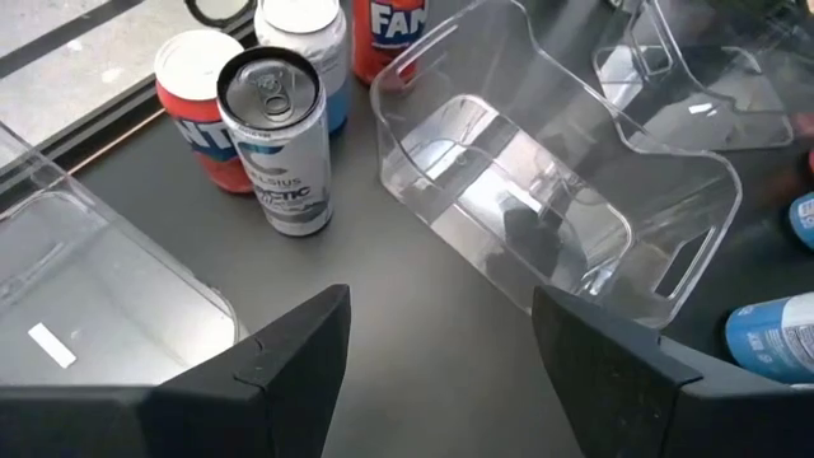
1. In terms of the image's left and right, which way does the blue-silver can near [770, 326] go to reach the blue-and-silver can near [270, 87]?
Left.
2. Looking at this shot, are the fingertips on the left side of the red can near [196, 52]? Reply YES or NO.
NO.
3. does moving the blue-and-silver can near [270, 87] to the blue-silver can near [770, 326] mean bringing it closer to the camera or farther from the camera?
Farther.
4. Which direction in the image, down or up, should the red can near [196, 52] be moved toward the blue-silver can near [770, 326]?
Down.
